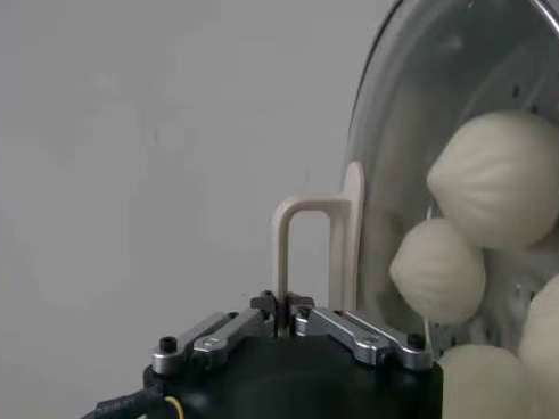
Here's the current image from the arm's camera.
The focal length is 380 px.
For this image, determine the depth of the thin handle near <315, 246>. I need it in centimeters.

54.8 cm.

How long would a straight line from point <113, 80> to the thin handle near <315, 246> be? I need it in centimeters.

36.9 cm.

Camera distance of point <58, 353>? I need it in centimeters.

54.0 cm.

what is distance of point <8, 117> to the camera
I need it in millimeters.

514 mm.

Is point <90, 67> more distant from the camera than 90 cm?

No.

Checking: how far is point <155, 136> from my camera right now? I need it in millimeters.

519 mm.

